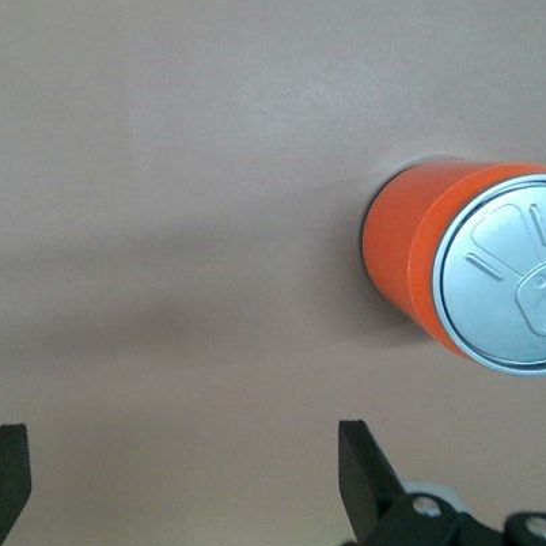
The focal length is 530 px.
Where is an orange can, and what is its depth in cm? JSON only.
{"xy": [512, 260], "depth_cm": 42.0}
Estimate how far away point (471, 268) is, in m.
0.42
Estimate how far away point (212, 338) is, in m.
0.64
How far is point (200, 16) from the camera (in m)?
0.58
